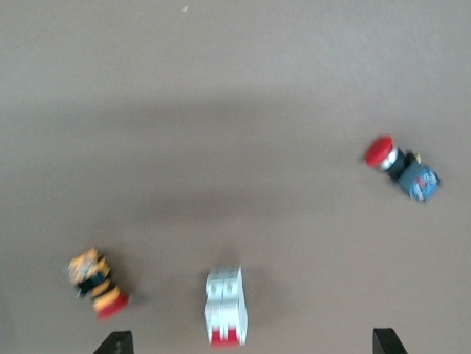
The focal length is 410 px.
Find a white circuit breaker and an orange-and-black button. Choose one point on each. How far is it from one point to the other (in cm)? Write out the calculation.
White circuit breaker: at (226, 305), depth ≈ 44.3 cm
Orange-and-black button: at (98, 282), depth ≈ 46.0 cm
Difference across the image ≈ 15.0 cm
Depth difference = 46.0 − 44.3 = 1.7 cm
Distance = √(difference across the image² + depth difference²) = √(15.0² + 1.7²) = 15.1 cm
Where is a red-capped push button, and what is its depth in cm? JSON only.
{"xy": [404, 168], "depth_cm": 43.4}
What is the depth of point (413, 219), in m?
0.47
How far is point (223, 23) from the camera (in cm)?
41.7
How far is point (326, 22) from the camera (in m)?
0.42
